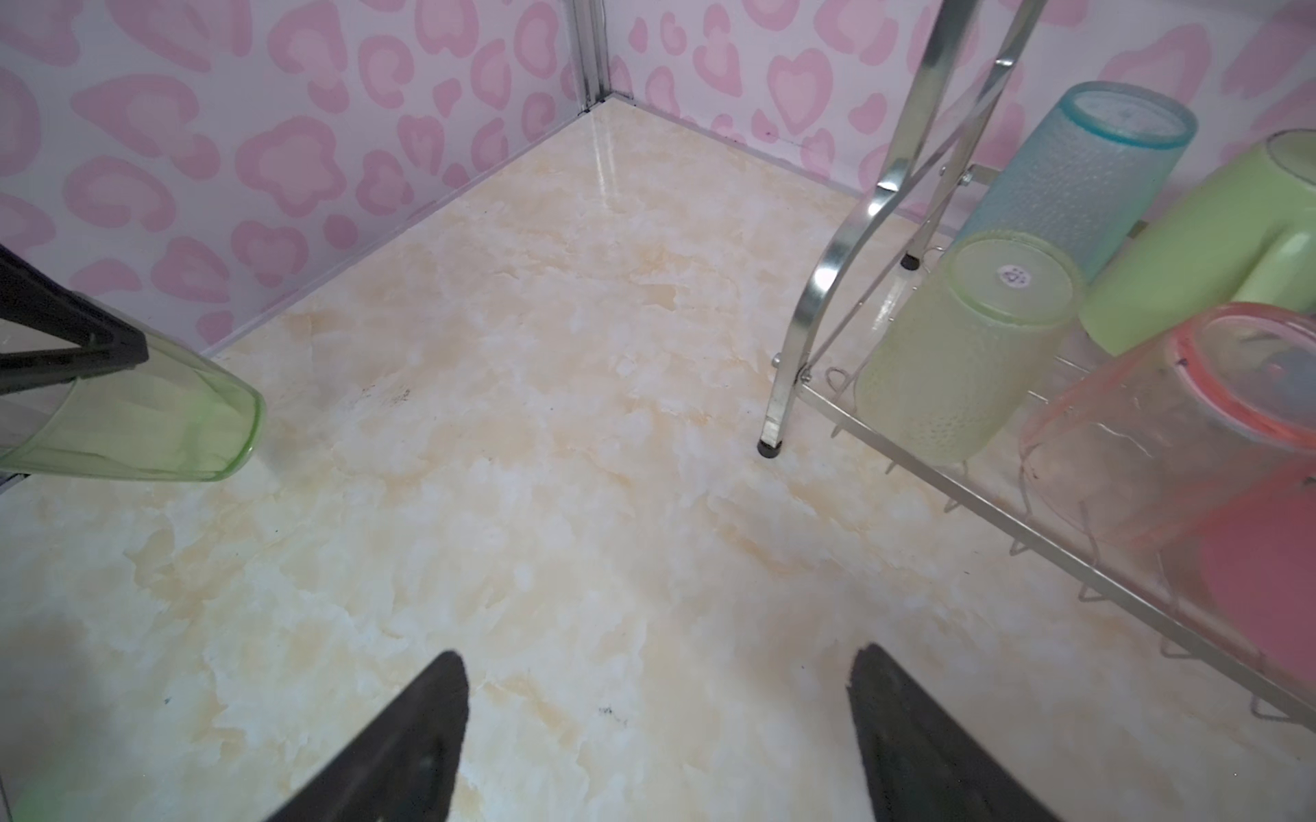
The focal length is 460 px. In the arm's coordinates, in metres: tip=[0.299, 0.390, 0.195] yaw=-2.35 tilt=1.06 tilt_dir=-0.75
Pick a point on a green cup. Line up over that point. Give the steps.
Green cup: pixel (1162, 278)
Going straight down, the gripper lands at: (670, 719)
Offset right in the image ≈ 0.281 m
Offset up in the image ≈ 0.188 m
Image right, in the arm's axes = (cos(yaw), sin(yaw)) = (cos(-2.35), sin(-2.35)) = (-0.703, -0.711)
Image up, in the arm's axes = (-sin(yaw), cos(yaw)) = (0.711, -0.703)
Move = offset right · image right + offset up · image up = 0.281 · (-0.703, -0.711) + 0.188 · (0.711, -0.703) = (-0.064, -0.332) m
Target = tip + move = (0.299, 0.390) + (-0.064, -0.332) = (0.235, 0.058) m
Length of the move = √((-0.064)² + (-0.332)²) = 0.338 m
Lined up before moving (within 0.02 m)? 0.338 ≥ 0.02, so no
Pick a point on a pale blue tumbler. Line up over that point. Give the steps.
Pale blue tumbler: pixel (1085, 175)
Going straight down, the gripper lands at: (670, 719)
Offset right in the image ≈ 0.213 m
Offset up in the image ≈ 0.205 m
Image right, in the arm's axes = (cos(yaw), sin(yaw)) = (cos(-2.35), sin(-2.35)) = (-0.703, -0.711)
Image up, in the arm's axes = (-sin(yaw), cos(yaw)) = (0.711, -0.703)
Move = offset right · image right + offset up · image up = 0.213 · (-0.703, -0.711) + 0.205 · (0.711, -0.703) = (-0.004, -0.296) m
Target = tip + move = (0.299, 0.390) + (-0.004, -0.296) = (0.295, 0.094) m
Length of the move = √((-0.004)² + (-0.296)²) = 0.296 m
Lined up before moving (within 0.02 m)? 0.296 ≥ 0.02, so no
